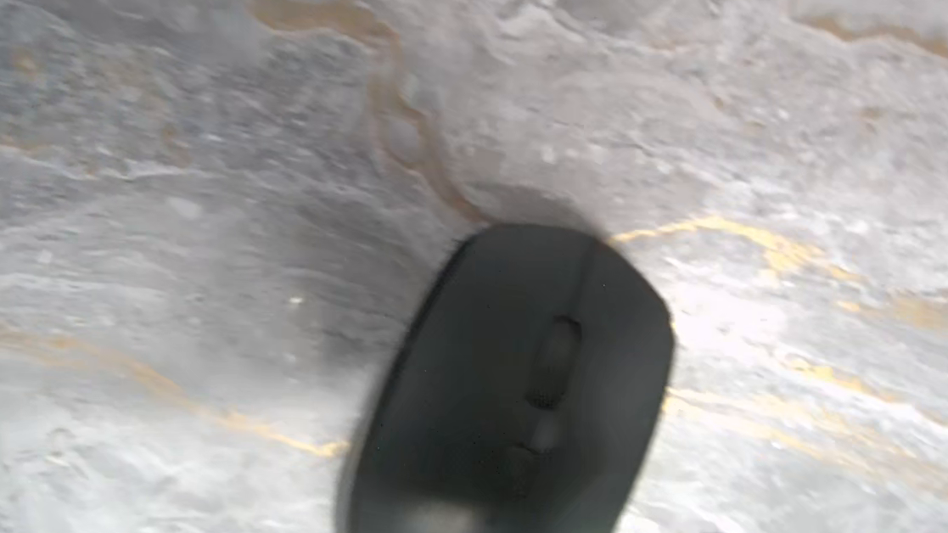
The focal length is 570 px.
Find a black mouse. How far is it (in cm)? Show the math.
Location: (513, 417)
Edge pixels: (384, 386), (629, 491)
Size in the image = √((629 − 384)² + (491 − 386)²) = 267 px
Real size ≈ 5.5 cm
Depth = focal length × real size / size in the image = 570 × 5.5 / 267 = 11.7 cm
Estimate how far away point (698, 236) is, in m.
0.13
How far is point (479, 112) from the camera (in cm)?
12.3
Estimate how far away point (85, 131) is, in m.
0.12
